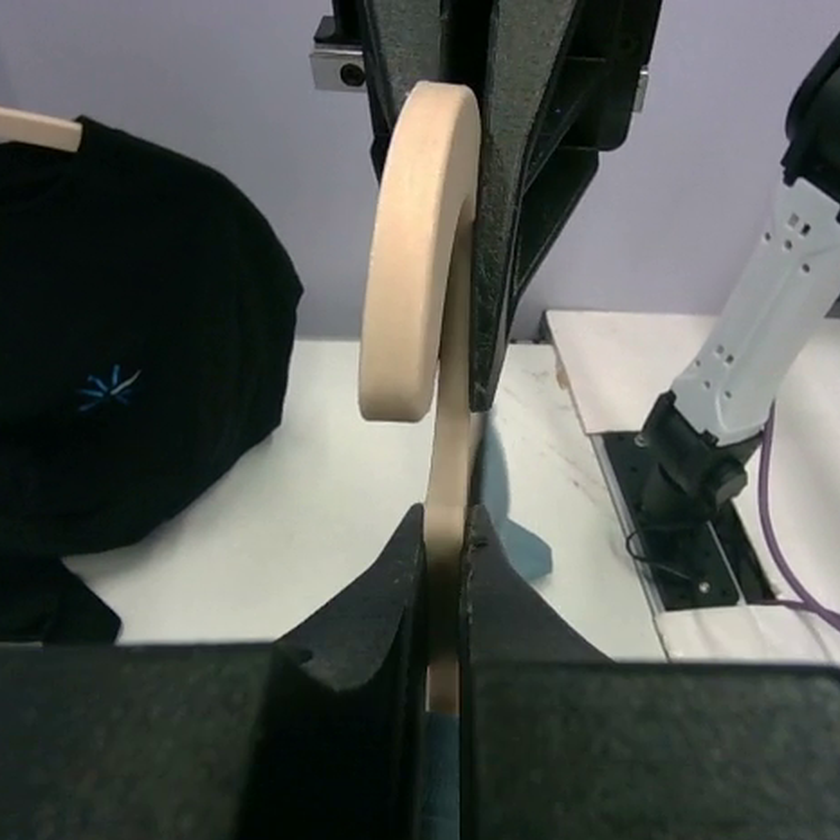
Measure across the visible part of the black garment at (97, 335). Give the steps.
Real size ≈ 29.6 cm
Edge pixels: (97, 125), (97, 550)
Size in the image = 550 - 125 = 425 px
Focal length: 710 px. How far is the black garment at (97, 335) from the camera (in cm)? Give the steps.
Distance from the camera = focal length * real size / size in the image = 710 * 29.6 / 425 = 49.4 cm
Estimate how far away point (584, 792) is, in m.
0.033
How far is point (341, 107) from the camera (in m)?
0.633
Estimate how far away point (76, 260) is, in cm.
45.9
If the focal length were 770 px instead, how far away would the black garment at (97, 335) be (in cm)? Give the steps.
Distance from the camera = focal length * real size / size in the image = 770 * 29.6 / 425 = 53.6 cm
